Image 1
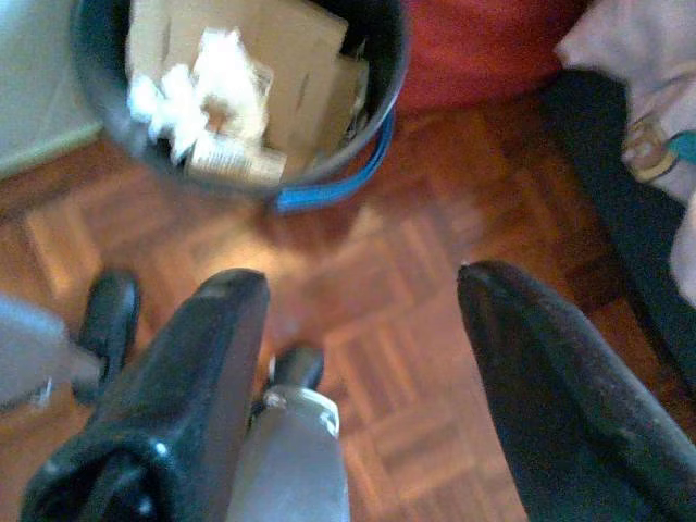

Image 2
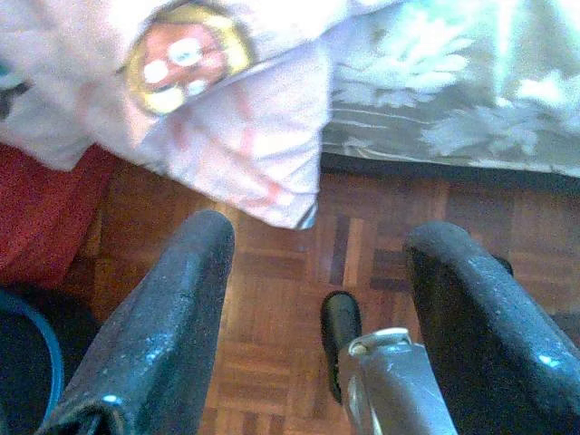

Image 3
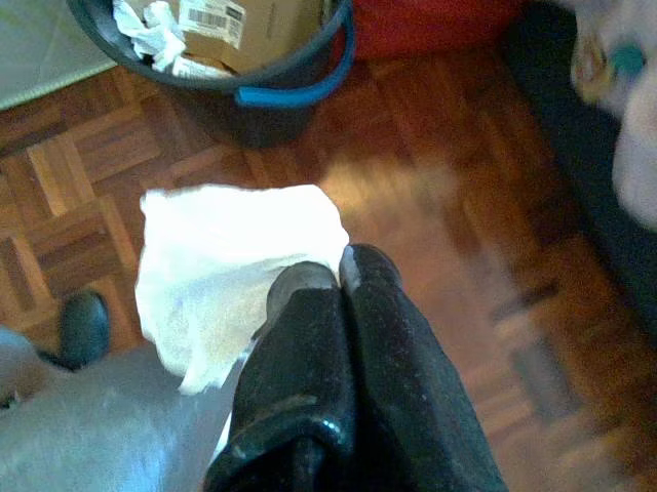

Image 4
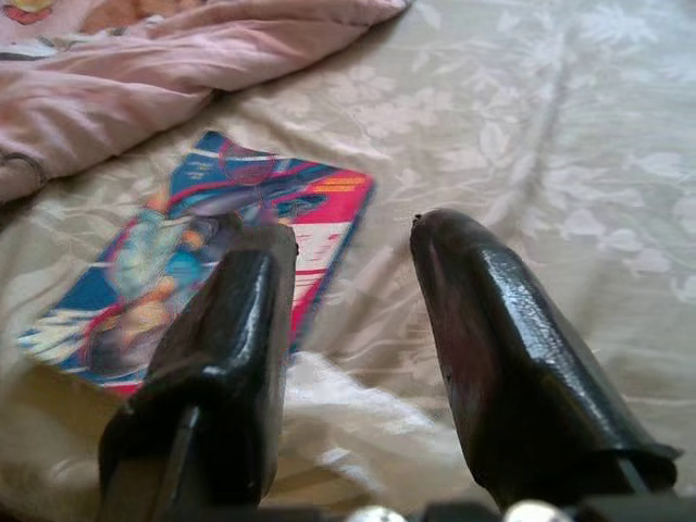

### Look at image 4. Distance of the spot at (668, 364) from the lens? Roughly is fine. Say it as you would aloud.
nine inches

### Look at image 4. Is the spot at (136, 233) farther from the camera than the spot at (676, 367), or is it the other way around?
the spot at (136, 233)

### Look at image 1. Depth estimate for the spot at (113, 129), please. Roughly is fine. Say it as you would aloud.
fourteen inches

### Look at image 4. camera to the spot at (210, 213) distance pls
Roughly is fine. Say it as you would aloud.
twelve inches

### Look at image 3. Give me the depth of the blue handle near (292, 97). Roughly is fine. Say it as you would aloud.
eighteen inches

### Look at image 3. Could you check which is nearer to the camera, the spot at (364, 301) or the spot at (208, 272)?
the spot at (364, 301)

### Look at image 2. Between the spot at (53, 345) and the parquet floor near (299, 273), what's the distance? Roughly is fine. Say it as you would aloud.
fifteen inches

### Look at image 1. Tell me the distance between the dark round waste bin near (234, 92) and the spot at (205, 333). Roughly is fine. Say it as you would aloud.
nineteen inches

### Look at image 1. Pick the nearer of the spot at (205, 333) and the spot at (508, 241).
the spot at (205, 333)

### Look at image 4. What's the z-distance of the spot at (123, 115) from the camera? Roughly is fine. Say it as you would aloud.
fourteen inches

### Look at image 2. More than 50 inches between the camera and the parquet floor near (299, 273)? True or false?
false

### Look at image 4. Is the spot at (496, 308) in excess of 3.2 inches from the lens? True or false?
false

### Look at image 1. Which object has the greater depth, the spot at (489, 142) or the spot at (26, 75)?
the spot at (489, 142)

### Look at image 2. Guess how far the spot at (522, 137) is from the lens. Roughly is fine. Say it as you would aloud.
fourteen inches

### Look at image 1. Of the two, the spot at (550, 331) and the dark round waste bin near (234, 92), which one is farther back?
the dark round waste bin near (234, 92)

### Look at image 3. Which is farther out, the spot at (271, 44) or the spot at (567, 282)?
the spot at (567, 282)

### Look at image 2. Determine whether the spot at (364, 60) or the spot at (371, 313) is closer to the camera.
the spot at (364, 60)

